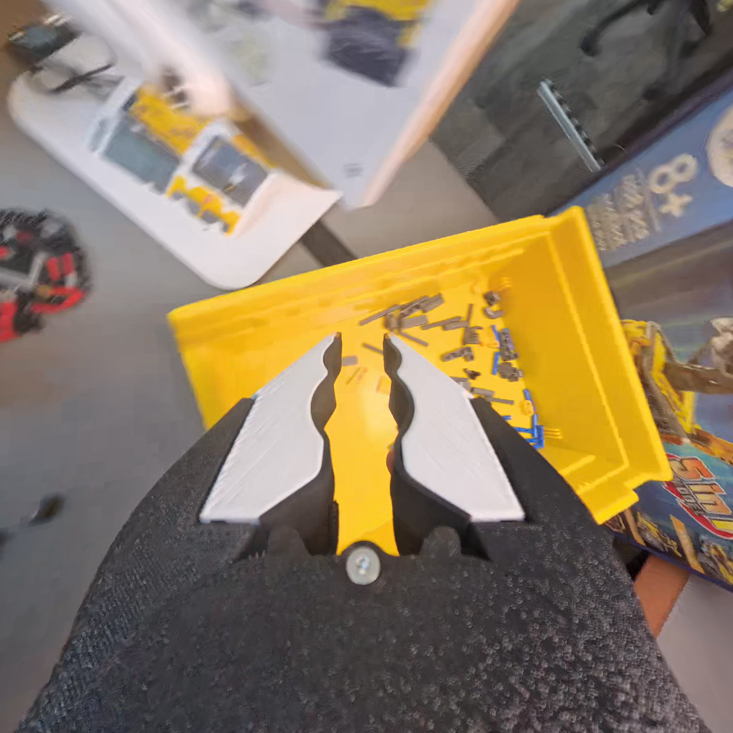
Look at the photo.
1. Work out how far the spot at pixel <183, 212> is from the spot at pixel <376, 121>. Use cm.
22.8 centimetres
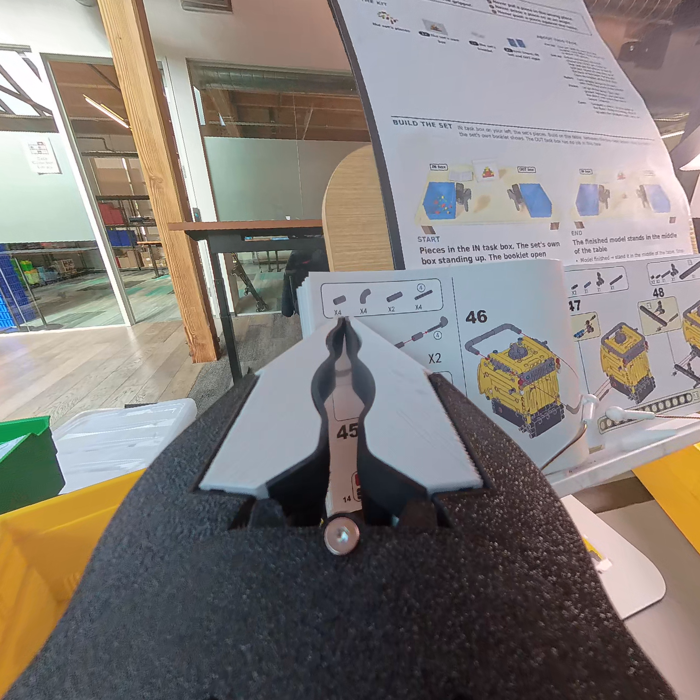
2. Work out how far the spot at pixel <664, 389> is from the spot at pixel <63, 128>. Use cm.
421.2 centimetres
